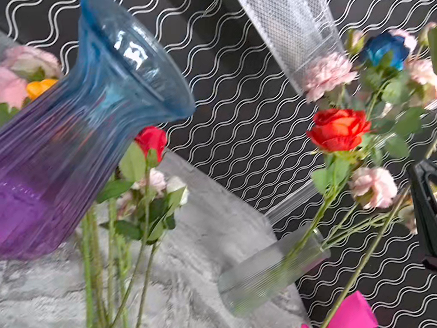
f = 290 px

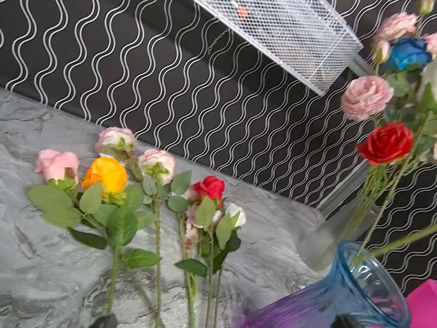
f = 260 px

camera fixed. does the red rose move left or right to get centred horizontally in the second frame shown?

left

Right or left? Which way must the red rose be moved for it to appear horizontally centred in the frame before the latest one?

left

